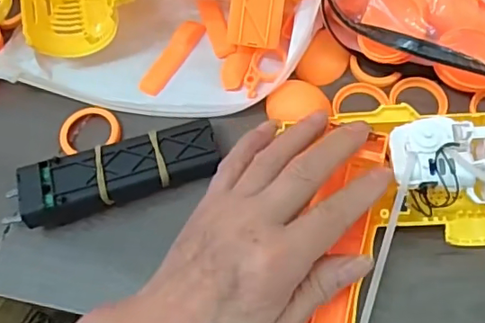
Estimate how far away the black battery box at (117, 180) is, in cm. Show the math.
Edge pixels: (17, 203), (218, 142)
Physical size ≈ 11.9 cm
Size in pixels = √((218 - 17)² + (203 - 142)²) = 210 px
Focal length ≈ 540 px
Depth = focal length × physical size / size in pixels = 540 × 11.9 / 210 = 30.6 cm
